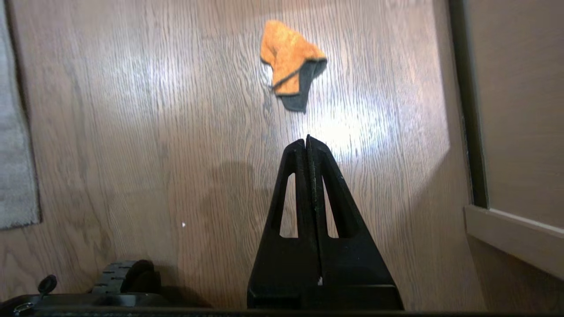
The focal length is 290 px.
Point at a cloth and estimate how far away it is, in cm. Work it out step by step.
Position in the image: (296, 60)
Edge pixels: (274, 91), (300, 35)
Apparent size = sqrt((300 - 274)^2 + (91 - 35)^2) = 62 px
True size ≈ 11.7 cm
Depth = focal length * true size / apparent size = 290 * 11.7 / 62 = 54.7 cm
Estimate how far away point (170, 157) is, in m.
0.601
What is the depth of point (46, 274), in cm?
61.7
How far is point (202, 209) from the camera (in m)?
0.599
